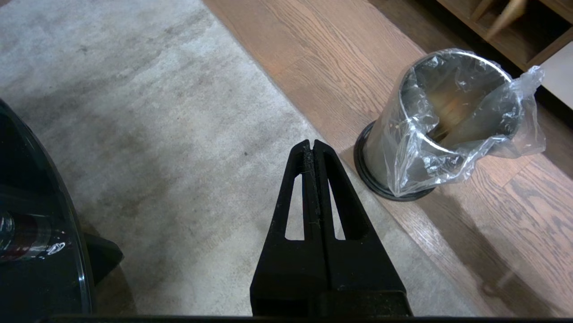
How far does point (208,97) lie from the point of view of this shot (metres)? 0.833 metres.
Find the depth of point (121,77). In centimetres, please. 85.9 centimetres.
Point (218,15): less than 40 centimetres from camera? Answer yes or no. No.
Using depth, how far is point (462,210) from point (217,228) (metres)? 0.609 metres.
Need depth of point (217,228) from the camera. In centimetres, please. 71.4 centimetres.
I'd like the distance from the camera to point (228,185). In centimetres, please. 74.8 centimetres.
